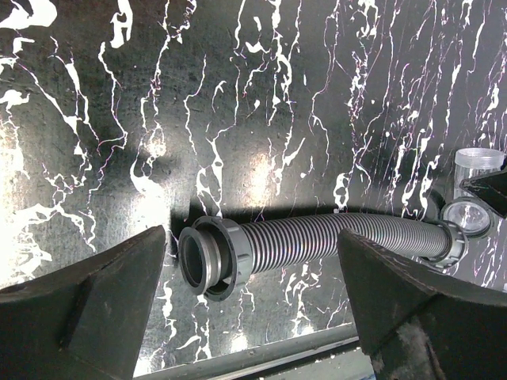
What's the distance to the hose @ column 220, row 251 from the camera position, in millimeters?
About 233 millimetres from the camera.

How far sideways must you move the gripper to be aligned with the hose @ column 220, row 251, in millimeters?
My estimate is 24 millimetres left.

